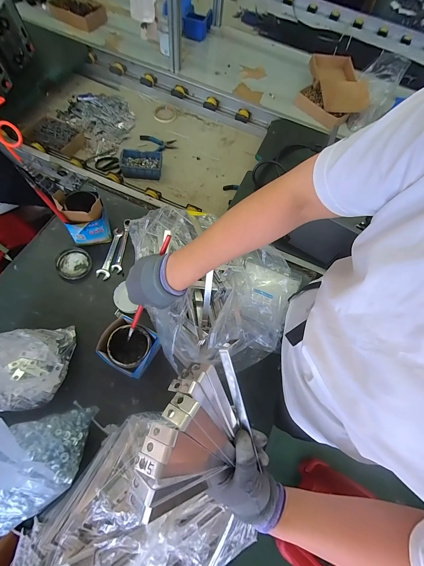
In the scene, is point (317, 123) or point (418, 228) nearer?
point (418, 228)

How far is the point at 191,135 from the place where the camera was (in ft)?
3.429

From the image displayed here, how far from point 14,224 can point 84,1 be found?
1.036m

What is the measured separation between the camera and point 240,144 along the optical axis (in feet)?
3.475

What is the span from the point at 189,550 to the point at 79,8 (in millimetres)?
1894

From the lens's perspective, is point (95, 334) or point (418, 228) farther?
point (95, 334)

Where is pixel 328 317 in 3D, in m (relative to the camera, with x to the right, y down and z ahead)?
(0.161, 0.048, 0.351)

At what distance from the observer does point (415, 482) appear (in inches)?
8.52

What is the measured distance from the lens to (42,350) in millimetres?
522

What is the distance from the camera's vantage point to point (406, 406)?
214 millimetres

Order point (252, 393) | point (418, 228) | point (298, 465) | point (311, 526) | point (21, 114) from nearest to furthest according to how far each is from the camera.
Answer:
point (418, 228) < point (311, 526) < point (252, 393) < point (21, 114) < point (298, 465)

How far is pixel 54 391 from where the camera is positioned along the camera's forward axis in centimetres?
51.4

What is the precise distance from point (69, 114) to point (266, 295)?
105.5 cm

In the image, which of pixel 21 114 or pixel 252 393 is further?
pixel 21 114

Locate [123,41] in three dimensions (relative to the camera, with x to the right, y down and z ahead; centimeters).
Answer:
(-38.8, -106.0, 112.1)

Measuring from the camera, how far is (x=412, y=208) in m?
0.236

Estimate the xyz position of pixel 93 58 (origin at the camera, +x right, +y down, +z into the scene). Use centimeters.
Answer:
(-51.0, -96.7, 109.7)

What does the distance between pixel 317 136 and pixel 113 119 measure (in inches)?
32.11

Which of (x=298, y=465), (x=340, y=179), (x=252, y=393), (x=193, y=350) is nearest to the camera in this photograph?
(x=340, y=179)

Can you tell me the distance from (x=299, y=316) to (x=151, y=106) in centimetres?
111.1

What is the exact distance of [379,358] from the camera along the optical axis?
0.242m

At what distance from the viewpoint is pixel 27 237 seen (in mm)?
1161

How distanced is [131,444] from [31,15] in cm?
175.6
